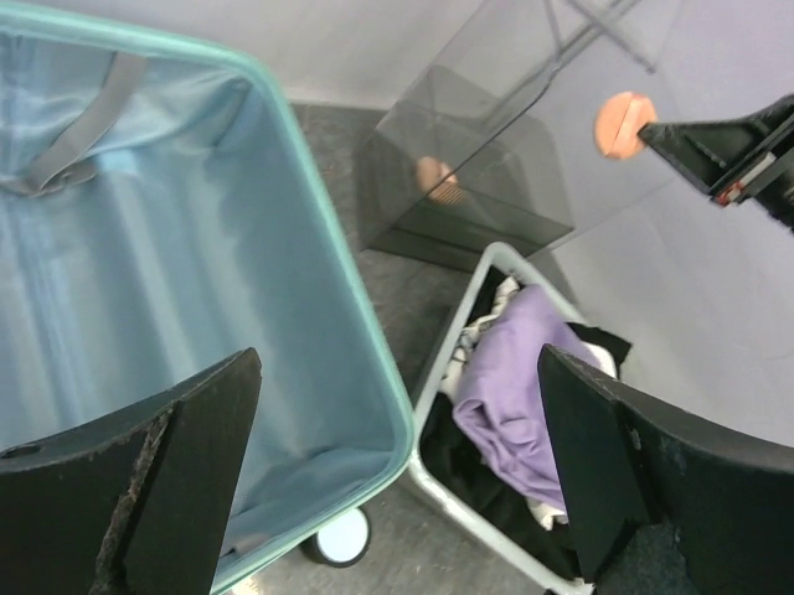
[request] In the camera's view, which way would the grey strap near x=58, y=167 need to slide to line up with the wheel near x=340, y=544: right or left?
1: right
2: left
[reply] 1
[request] In a swap of the grey strap near x=58, y=167 and the wheel near x=340, y=544, is the wheel near x=340, y=544's trip across the image toward the right or left?
1: right
2: left
[reply] 2
